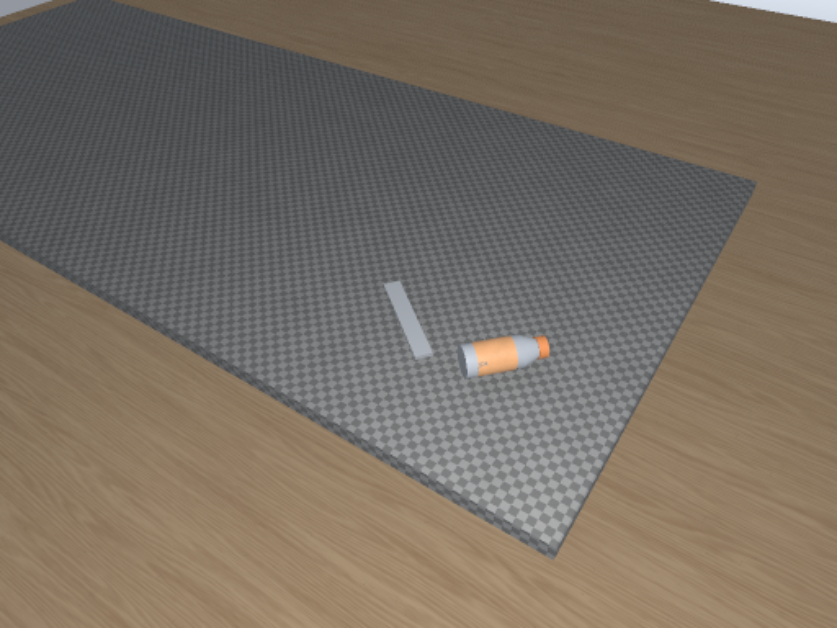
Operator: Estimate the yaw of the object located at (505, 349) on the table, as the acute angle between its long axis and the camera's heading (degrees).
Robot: 77
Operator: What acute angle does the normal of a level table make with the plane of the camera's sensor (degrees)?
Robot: 43
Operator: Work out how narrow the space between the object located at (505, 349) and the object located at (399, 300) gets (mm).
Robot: 36
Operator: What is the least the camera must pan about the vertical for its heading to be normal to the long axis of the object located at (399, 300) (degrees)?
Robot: 72
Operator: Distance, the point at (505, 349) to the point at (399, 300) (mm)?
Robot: 199
